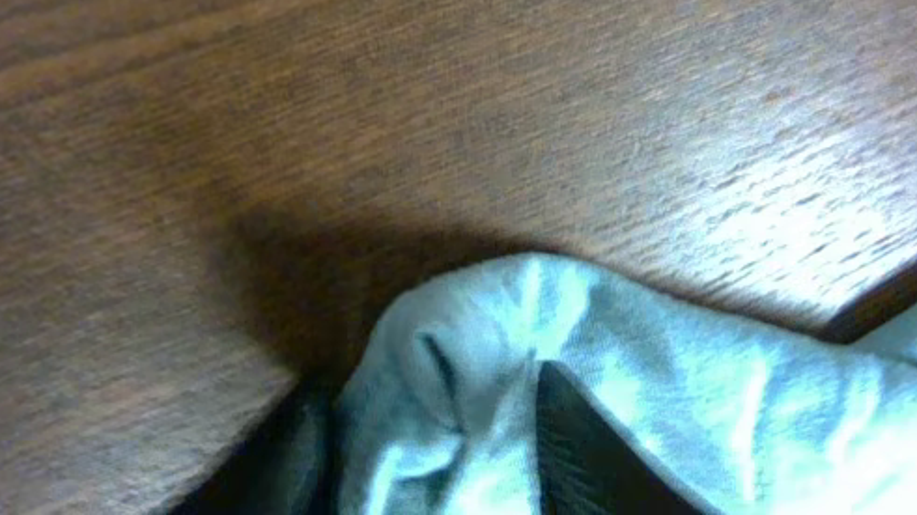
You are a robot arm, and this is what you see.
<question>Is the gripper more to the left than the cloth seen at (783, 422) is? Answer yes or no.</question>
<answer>yes</answer>
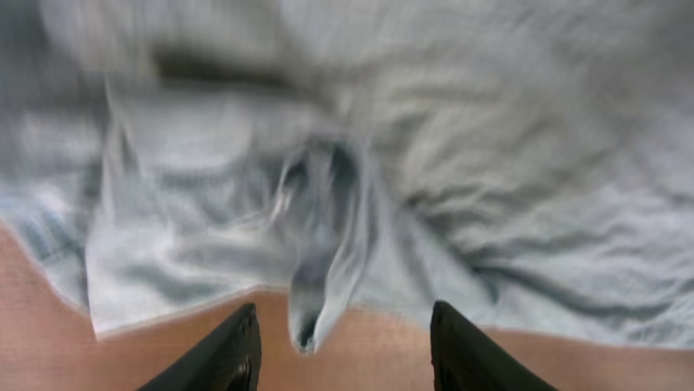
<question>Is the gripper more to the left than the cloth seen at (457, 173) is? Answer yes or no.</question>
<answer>yes</answer>
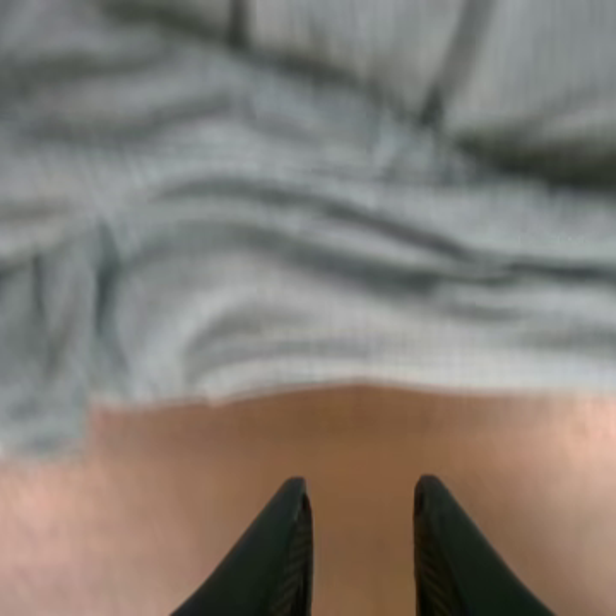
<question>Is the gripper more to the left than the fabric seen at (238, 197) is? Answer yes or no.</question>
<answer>no</answer>
